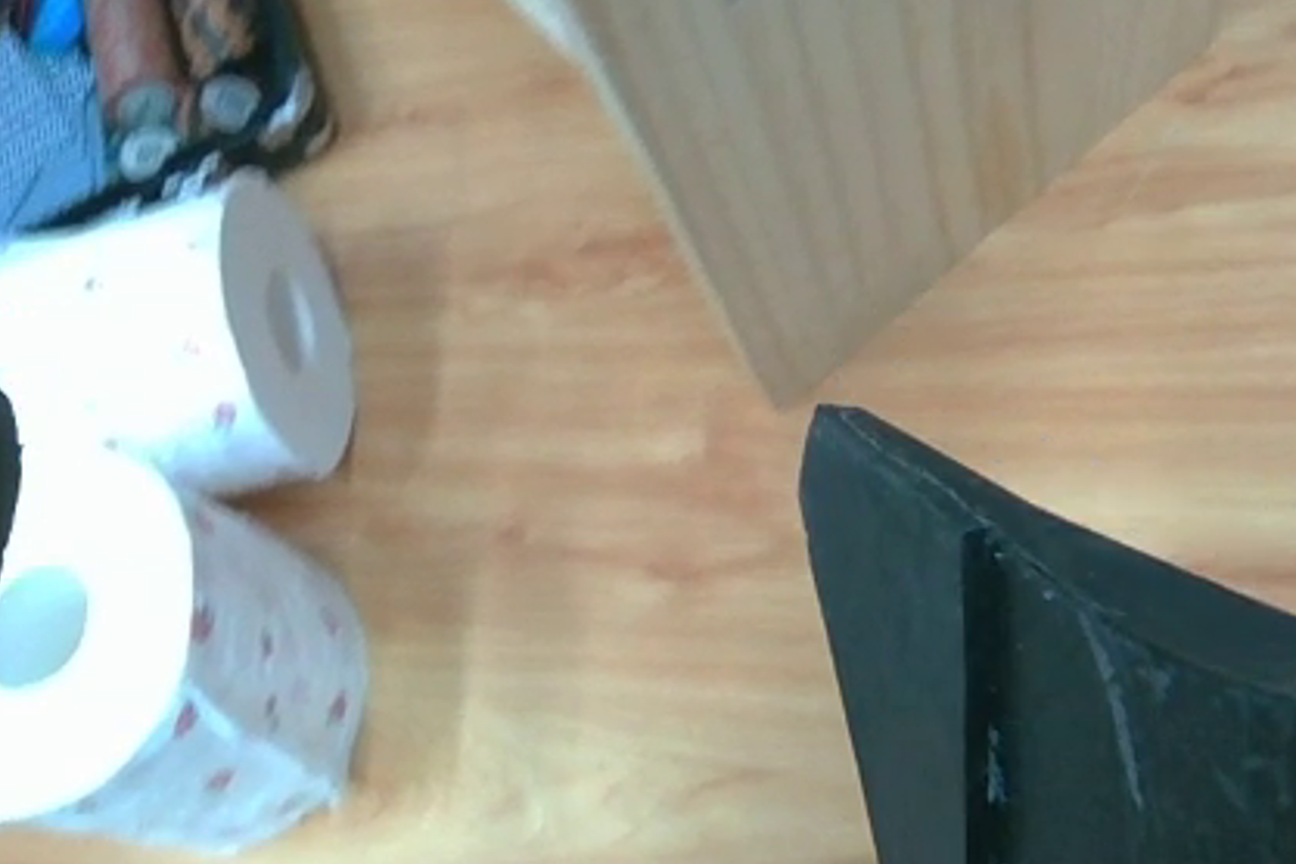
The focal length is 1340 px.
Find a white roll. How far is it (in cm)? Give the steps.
Location: (172, 663)
Endpoints: (128, 841), (214, 504)
Span in pixels = √((214 − 128)² + (841 − 504)²) = 348 px
Real span ≈ 10.5 cm
Depth = focal length × real span ÷ span in pixels = 1340 × 10.5 ÷ 348 = 40.4 cm
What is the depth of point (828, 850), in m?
0.396
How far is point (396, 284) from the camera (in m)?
0.545
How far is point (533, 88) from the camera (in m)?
0.562
